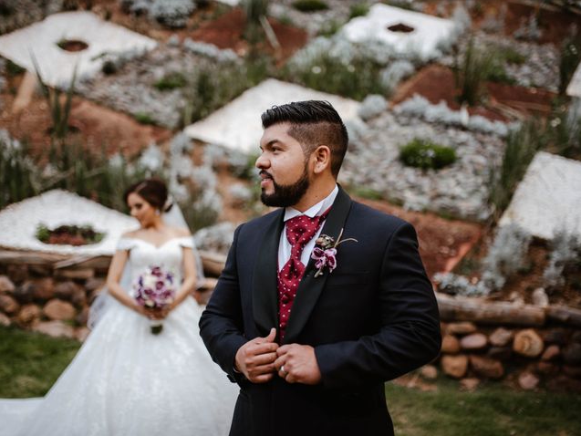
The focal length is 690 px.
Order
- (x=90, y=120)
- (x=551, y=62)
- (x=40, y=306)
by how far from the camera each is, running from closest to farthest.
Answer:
(x=40, y=306) < (x=90, y=120) < (x=551, y=62)

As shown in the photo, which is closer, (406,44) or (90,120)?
(90,120)

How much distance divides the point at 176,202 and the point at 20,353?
190 cm

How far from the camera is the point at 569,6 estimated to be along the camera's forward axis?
414 inches

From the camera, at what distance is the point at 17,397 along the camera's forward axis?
4728 millimetres

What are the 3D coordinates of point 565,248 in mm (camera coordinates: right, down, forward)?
(2168, 241, 5424)

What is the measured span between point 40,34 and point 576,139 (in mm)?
6949

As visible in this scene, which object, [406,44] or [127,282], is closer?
[127,282]

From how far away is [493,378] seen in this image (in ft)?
16.4

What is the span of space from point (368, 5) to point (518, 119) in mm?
4275

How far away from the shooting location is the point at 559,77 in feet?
28.8

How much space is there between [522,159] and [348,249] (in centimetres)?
436

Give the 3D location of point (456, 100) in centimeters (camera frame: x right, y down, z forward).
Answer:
(201, -142, 830)

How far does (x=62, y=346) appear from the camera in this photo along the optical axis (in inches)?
210

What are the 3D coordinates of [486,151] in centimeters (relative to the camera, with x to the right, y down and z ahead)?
(207, -70, 726)

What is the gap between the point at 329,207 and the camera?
2627mm

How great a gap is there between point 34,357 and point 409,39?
6871 millimetres

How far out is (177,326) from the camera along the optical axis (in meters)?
4.54

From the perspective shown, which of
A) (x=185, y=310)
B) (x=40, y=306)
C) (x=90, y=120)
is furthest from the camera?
(x=90, y=120)

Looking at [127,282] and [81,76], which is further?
[81,76]

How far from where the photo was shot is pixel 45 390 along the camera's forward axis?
4798 millimetres

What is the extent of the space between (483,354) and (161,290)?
7.94ft

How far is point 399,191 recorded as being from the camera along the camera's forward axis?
22.1ft
